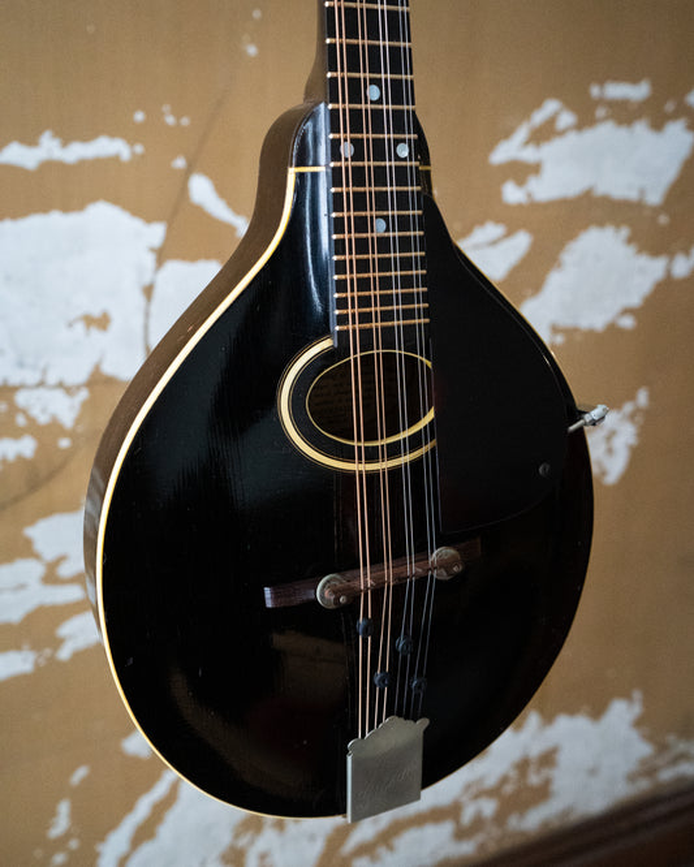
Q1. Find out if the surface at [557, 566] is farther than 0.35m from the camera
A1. yes

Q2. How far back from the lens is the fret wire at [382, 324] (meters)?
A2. 0.557

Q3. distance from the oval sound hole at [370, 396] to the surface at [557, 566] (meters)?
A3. 0.138

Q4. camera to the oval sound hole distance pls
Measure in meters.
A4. 0.560

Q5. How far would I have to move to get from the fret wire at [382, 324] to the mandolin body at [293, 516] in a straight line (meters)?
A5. 0.094

